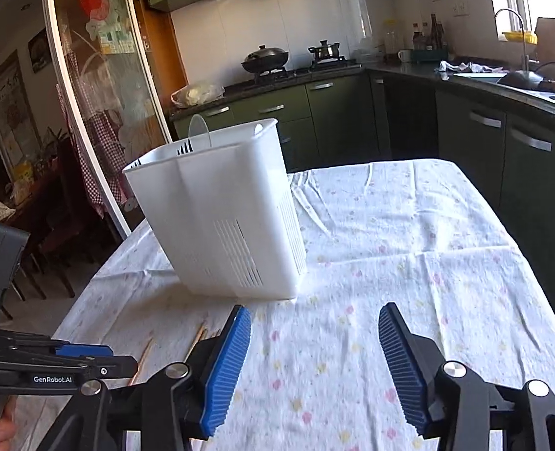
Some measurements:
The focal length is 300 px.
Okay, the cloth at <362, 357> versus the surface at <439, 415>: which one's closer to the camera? surface at <439, 415>
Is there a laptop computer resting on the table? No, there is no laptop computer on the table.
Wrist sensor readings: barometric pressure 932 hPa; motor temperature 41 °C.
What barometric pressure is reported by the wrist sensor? 932 hPa
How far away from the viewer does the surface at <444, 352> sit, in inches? 7.3
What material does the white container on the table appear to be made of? The white container appears to be made of plastic.
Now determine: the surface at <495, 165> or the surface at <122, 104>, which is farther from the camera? surface at <122, 104>
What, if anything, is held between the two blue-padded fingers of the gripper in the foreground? Nothing
